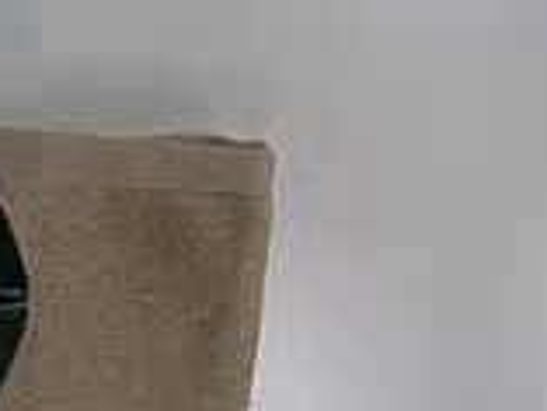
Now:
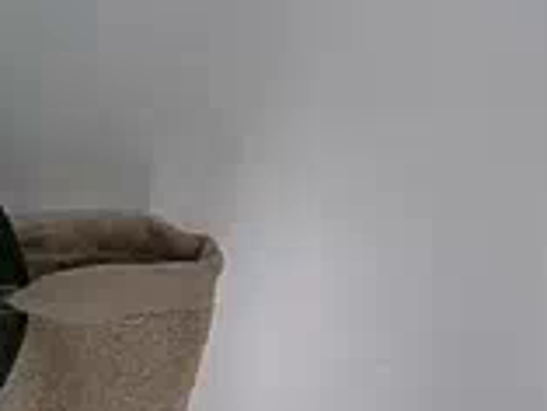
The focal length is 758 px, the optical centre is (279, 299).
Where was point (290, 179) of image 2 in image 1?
[326, 141]
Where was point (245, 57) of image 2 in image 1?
[278, 31]
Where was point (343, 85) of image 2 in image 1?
[356, 51]
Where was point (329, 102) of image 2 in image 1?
[348, 67]
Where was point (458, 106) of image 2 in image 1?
[449, 63]
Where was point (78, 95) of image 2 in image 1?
[151, 75]
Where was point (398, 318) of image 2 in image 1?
[431, 272]
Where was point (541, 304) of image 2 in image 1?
out of view
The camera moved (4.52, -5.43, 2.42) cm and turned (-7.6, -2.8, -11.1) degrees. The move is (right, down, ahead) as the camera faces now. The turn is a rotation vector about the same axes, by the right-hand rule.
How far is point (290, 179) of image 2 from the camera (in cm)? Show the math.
Match in image 1: (326, 141)
Lens distortion: small
With the camera's turn undone = (326, 141) rotated by (7.6, 2.8, 11.1) degrees = (406, 48)
Disparity in y = 48 - 179 = -131 px
Pixels from centre = 48 - 299 = -251 px
Depth = (focal length · move down - pixels from centre · move ahead) / disparity = (758 · (-5.43) - (-251) · 2.42) / (-131) = (-4115.94 - (-607.42)) / (-131) = -3508.52 / (-131) = 26.8 cm
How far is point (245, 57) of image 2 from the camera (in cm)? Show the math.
Match in image 1: (278, 31)
Lens distortion: small
With the camera's turn undone = (278, 31) rotated by (7.6, 2.8, 11.1) degrees = (381, -80)
Disparity in y = -80 - 57 = -137 px
Pixels from centre = -80 - 299 = -379 px
Depth = (focal length · move down - pixels from centre · move ahead) / disparity = (758 · (-5.43) - (-379) · 2.42) / (-137) = (-4115.94 - (-917.18)) / (-137) = -3198.76 / (-137) = 23.3 cm
